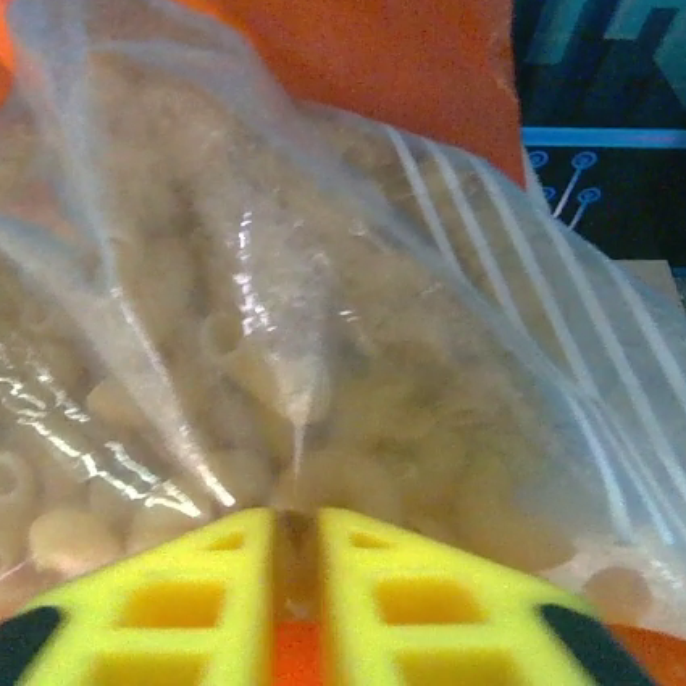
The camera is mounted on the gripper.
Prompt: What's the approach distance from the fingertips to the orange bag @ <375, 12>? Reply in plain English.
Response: 7.5 centimeters in the pointing direction.

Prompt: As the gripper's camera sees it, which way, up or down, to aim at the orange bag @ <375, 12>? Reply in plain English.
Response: Up in the wrist-cam view.

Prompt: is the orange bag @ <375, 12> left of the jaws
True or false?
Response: false

